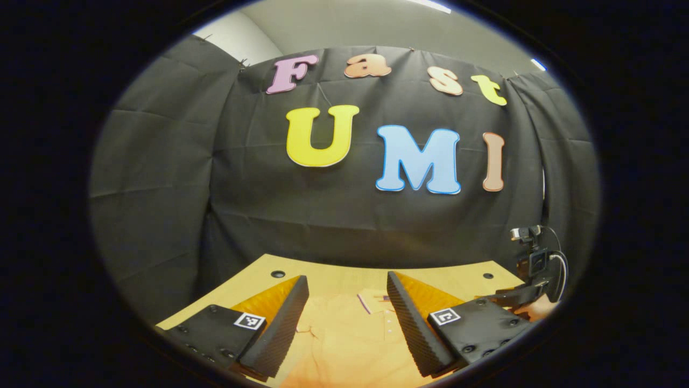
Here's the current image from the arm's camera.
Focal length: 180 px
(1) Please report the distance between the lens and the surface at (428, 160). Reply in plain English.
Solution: Depth: 26.1 inches.
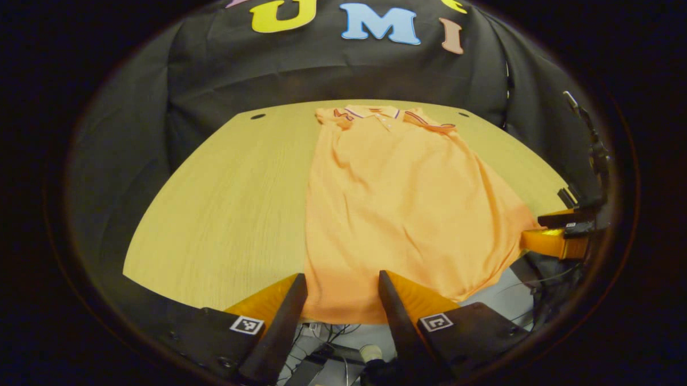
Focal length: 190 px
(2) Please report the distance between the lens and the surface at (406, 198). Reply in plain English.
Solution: Depth: 9.1 inches.
